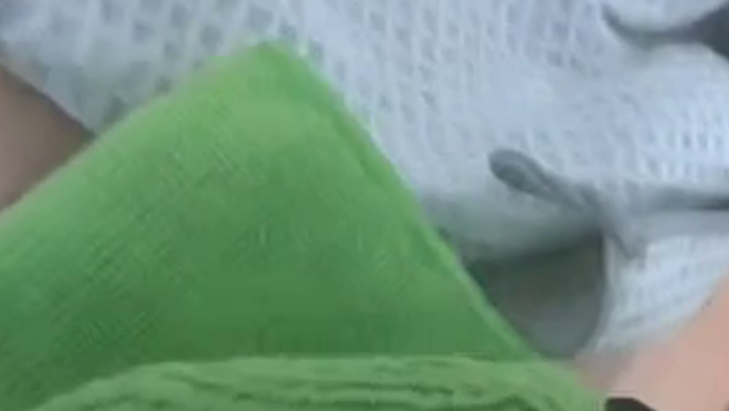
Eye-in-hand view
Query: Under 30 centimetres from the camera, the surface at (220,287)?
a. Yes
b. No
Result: a
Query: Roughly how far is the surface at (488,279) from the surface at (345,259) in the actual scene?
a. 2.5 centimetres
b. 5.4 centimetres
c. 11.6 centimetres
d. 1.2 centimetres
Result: b
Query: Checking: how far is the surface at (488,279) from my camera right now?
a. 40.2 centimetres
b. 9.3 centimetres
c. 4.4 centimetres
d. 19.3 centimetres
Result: d
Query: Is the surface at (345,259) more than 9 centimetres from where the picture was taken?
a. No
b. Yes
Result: b
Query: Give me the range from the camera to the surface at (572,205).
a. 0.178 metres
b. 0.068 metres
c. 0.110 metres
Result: a
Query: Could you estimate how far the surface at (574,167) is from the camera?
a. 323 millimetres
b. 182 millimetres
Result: b
